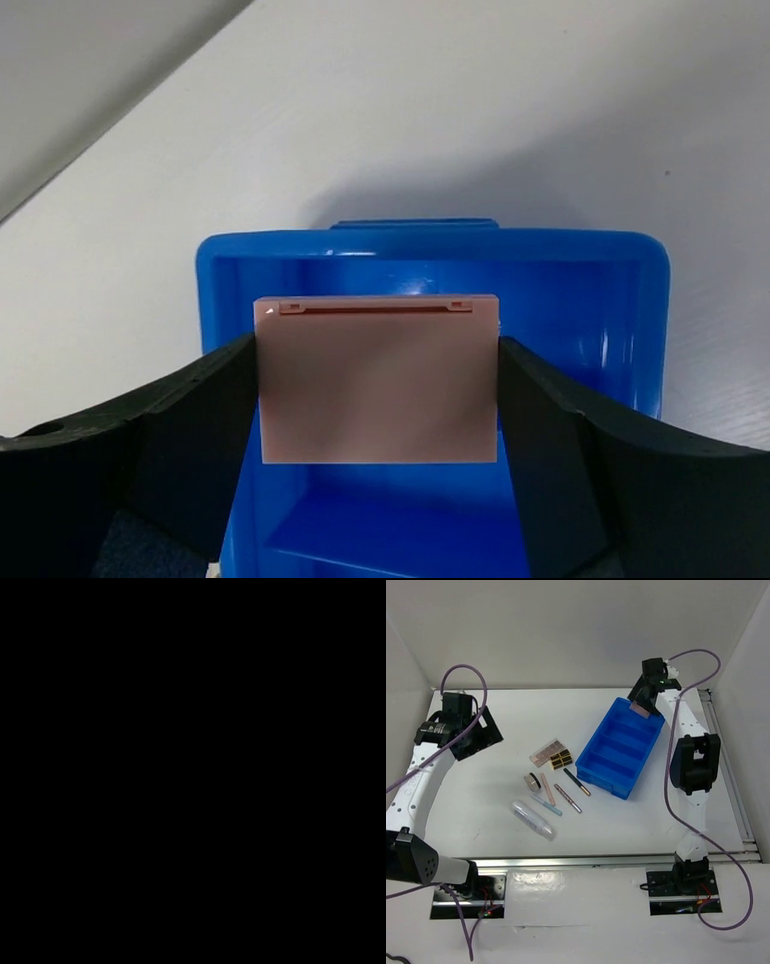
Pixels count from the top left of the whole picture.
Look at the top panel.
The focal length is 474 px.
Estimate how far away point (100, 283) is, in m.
0.344
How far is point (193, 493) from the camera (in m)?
0.099
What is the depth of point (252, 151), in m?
0.295
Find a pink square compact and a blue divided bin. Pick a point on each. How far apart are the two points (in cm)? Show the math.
Pink square compact: pixel (376, 379), depth ≈ 14.0 cm
Blue divided bin: pixel (601, 257), depth ≈ 17.1 cm
Gap across the image ≈ 8.9 cm
Depth gap = 17.1 − 14.0 = 3.1 cm
Distance = √(gap across the image² + depth gap²) = √(8.9² + 3.1²) = 9.4 cm
